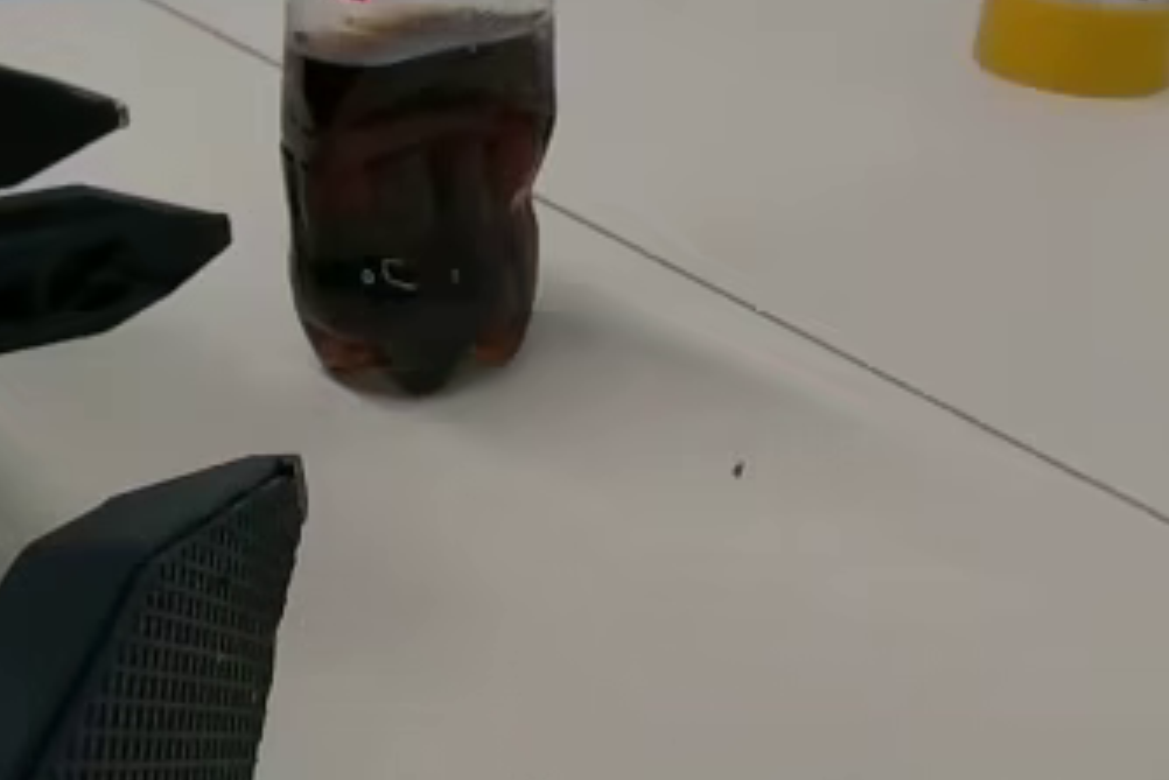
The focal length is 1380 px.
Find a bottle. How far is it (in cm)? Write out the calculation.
Pixel: (414, 120)
Opposite edges: (285, 62), (551, 62)
Apparent size = 551 − 285 = 266 px
Real size ≈ 6.7 cm
Depth = focal length × real size ÷ apparent size = 1380 × 6.7 ÷ 266 = 34.8 cm
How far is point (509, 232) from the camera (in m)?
0.352
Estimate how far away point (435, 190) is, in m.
0.330
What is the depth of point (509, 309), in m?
0.358
